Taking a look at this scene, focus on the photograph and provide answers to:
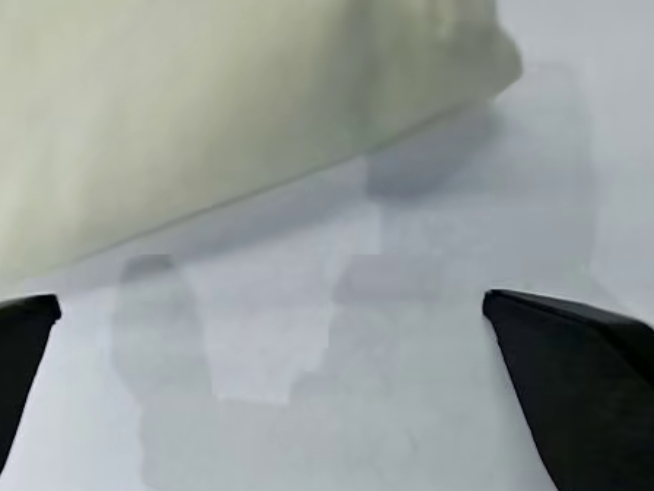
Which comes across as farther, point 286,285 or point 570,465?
point 286,285

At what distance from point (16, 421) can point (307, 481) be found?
6.7 cm

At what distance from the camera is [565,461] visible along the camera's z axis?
0.07 metres

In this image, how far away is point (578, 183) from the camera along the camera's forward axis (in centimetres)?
11.2

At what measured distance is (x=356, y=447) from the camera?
0.11 m

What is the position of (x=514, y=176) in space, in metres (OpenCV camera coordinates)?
(0.046, -0.017, 0.115)

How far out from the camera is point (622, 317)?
7.3 cm

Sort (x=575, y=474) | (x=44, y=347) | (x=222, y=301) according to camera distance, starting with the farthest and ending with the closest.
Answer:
1. (x=222, y=301)
2. (x=44, y=347)
3. (x=575, y=474)

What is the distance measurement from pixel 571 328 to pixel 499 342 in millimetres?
24

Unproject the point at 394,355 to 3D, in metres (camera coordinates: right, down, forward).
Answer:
(0.017, 0.028, 0.110)

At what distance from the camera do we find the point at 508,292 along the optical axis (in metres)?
0.10

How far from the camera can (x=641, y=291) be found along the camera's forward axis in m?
0.10

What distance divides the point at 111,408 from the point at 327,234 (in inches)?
3.24

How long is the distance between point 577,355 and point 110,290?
12.3 centimetres

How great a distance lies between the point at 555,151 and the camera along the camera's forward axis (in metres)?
0.12

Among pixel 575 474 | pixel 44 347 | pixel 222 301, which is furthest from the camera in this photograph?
pixel 222 301

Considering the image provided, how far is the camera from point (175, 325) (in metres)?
0.13

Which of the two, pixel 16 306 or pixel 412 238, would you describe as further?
pixel 412 238

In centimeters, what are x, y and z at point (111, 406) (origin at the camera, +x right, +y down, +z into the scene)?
(-6.4, 4.8, 12.4)

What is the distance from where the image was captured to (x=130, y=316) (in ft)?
0.43

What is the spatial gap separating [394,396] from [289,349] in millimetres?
30

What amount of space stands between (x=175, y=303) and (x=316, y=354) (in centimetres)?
4.6
